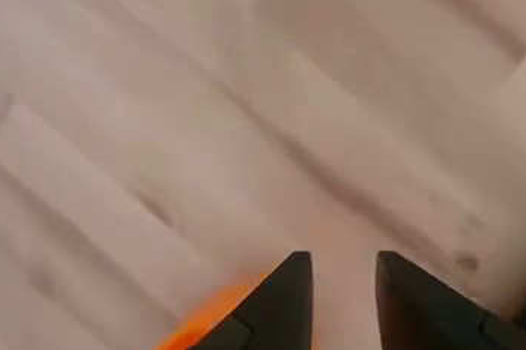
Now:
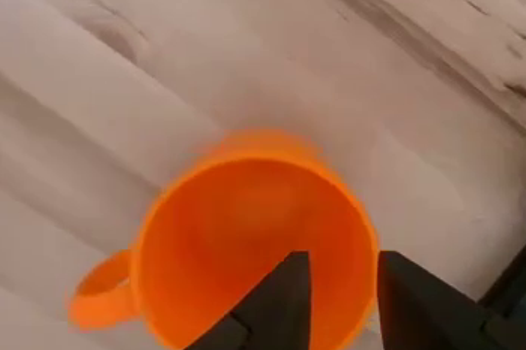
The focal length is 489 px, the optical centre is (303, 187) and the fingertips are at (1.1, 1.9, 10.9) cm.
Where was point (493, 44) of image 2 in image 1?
[447, 226]
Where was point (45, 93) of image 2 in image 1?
[106, 244]
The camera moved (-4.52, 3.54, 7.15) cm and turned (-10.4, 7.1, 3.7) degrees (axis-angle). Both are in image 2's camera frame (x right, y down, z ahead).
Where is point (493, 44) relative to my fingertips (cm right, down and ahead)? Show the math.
Same point in image 1: (447, 226)
Lens distortion: small
Without the rotation = (447, 226) rotated by (10.4, -7.1, -3.7) degrees = (383, 130)
Disparity in x = 383 - 493 = -110 px
Pixels from centre = 383 - 303 = 80 px
Depth = (focal length * move right - pixels from centre * move ahead) / disparity = (489 * (-4.52) - 80 * 7.15) / (-110) = (-2210.28 - 572) / (-110) = -2782.28 / (-110) = 25.3 cm
Right of the camera = (x - centre x) * depth / focal length = (493 - 303) * 25.3 / 489 = 9.8 cm
Down from the camera = (y - centre y) * depth / focal length = (44 - 187) * 25.3 / 489 = -7.4 cm
From the fingertips = (right, down, depth) - fingertips = (9.8, -7.4, 25.3) - (1.1, 1.9, 10.9) = (8.7, -9.3, 14.4) cm
Is that point where the fingertips would close? no
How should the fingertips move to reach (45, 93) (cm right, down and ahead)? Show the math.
Same point in image 1: (106, 244)
Lens distortion: small
Without the rotation = (106, 244) rotated by (10.4, -7.1, -3.7) degrees = (35, 171)
Disparity in y = 171 - 93 = 78 px
Pixels from centre = 171 - 187 = -16 px
Depth = (focal length * move down - pixels from centre * move ahead) / disparity = (489 * 3.54 - (-16) * 7.15) / 78 = (1731.06 - (-114.4)) / 78 = 1845.46 / 78 = 23.7 cm
Right of the camera: about -12.7 cm
Down from the camera: about -4.6 cm
From the fingertips = (right, down, depth) - fingertips = (-12.7, -4.6, 23.7) - (1.1, 1.9, 10.9) = (-13.8, -6.5, 12.8) cm
Is that point where the fingertips would close? no
